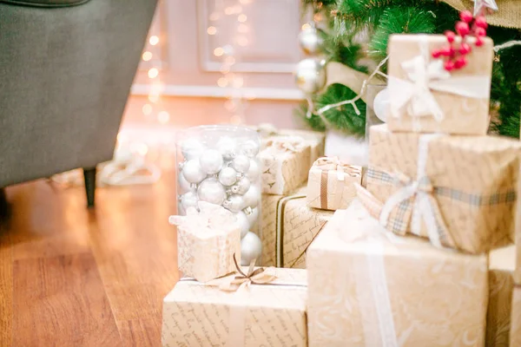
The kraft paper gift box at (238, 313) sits 4 ft from the camera.
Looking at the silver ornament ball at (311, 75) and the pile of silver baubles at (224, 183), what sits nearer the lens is the pile of silver baubles.
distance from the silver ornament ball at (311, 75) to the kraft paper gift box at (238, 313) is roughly 2 ft
